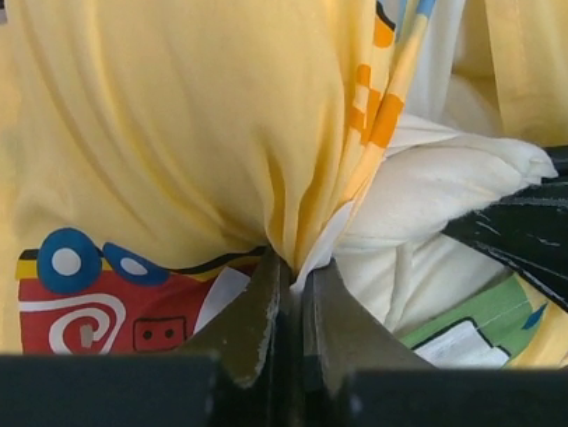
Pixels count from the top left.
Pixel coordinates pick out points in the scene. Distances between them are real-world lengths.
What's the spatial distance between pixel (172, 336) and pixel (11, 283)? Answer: Around 4.8 centimetres.
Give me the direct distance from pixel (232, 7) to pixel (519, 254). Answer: Around 9.8 centimetres.
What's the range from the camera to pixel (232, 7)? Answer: Around 11.1 centimetres.
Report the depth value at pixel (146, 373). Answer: Around 3.5 centimetres.
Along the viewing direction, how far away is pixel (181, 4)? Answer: Around 11.4 centimetres.
